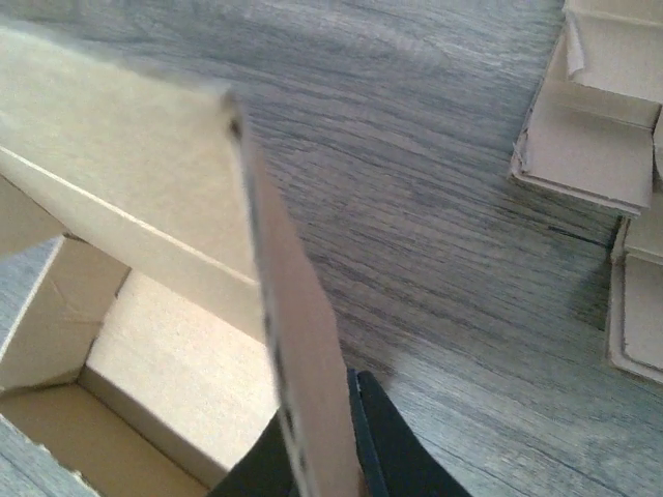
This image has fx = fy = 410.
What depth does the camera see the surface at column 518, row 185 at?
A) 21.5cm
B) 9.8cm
A) 21.5cm
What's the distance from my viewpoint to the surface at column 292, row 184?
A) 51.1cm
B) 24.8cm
B) 24.8cm
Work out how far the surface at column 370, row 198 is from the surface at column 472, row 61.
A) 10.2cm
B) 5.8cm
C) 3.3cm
A) 10.2cm
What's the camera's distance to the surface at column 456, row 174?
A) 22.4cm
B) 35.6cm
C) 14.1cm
A) 22.4cm
